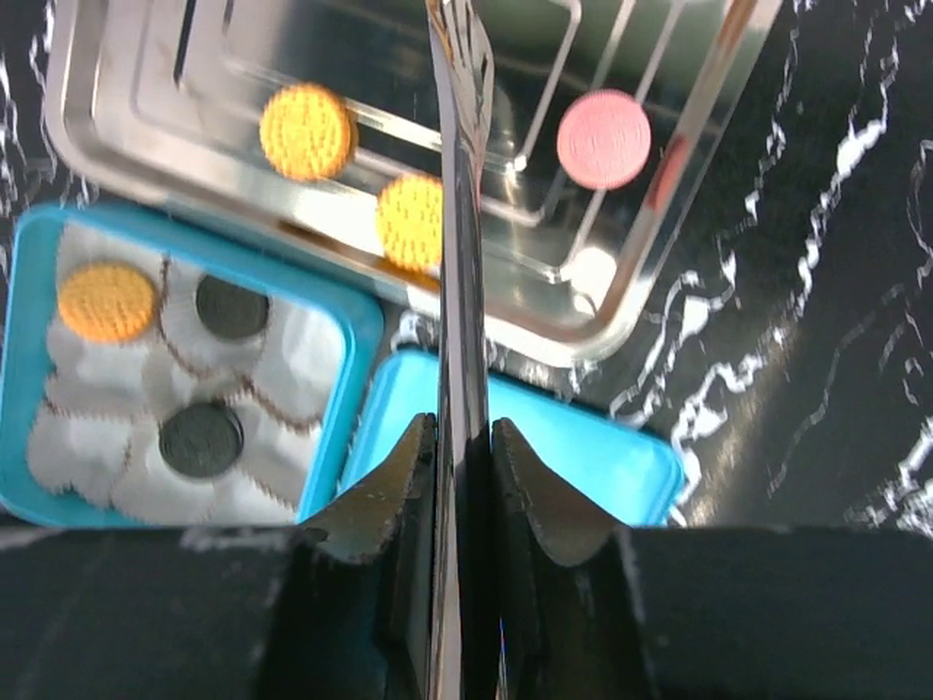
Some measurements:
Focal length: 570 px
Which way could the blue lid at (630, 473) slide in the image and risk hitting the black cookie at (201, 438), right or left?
left
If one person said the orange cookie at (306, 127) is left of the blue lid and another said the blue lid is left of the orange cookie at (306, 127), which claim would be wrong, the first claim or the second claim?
the second claim
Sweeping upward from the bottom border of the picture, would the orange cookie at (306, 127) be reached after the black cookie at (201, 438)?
yes
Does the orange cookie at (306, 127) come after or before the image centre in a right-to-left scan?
after
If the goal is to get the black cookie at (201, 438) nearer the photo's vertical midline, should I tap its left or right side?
left
